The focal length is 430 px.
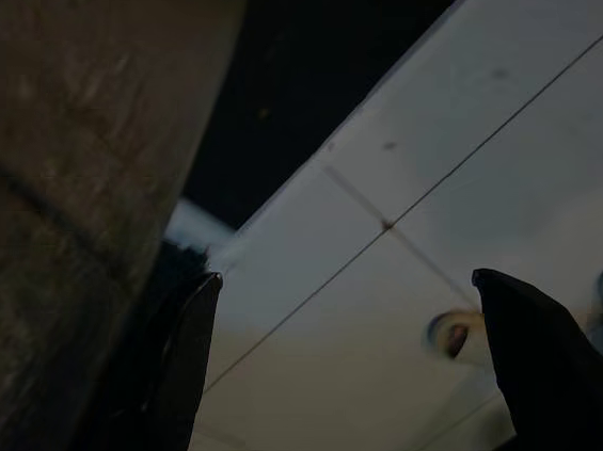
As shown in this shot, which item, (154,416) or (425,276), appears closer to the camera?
(154,416)

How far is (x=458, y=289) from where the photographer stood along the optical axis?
2.446 feet

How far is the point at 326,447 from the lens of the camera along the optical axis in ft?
2.796

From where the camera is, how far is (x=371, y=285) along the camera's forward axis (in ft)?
2.376

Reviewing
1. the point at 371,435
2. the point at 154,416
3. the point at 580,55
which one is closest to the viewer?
the point at 154,416

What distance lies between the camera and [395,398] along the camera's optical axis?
0.835 metres

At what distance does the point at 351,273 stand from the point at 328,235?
0.276ft

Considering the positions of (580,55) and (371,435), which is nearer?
(580,55)

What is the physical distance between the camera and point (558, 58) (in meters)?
0.583

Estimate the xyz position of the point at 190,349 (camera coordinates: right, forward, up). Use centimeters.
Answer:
(-2.3, 9.0, -2.5)

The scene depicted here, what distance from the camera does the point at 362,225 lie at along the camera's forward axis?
0.672 metres

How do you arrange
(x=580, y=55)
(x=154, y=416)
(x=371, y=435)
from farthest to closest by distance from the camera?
(x=371, y=435)
(x=580, y=55)
(x=154, y=416)

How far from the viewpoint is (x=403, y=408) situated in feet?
2.781

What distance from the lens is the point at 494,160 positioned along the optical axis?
620 mm

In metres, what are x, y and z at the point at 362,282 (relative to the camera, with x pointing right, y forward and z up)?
(0.102, 0.719, -0.094)

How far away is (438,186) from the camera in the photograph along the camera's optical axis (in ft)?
2.083

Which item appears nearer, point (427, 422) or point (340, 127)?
point (340, 127)

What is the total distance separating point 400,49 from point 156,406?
58.2 cm

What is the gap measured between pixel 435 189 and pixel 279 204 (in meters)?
0.234

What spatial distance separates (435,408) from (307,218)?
1.656 feet

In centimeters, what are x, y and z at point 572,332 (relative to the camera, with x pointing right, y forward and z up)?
(5.1, 8.0, -2.0)

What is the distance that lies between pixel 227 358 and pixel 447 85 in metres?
0.555

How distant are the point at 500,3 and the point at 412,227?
32.6cm
